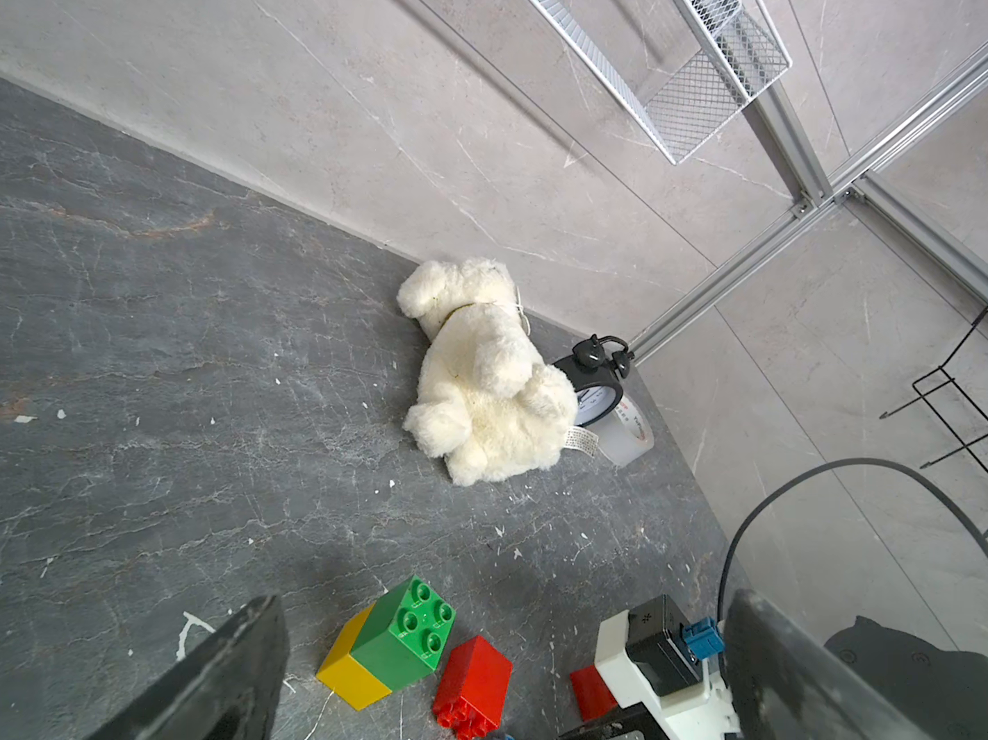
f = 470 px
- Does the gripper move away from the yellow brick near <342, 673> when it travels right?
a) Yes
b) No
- a
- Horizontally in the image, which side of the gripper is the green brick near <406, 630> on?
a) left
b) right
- a
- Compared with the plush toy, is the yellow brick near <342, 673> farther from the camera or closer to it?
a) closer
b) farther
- a
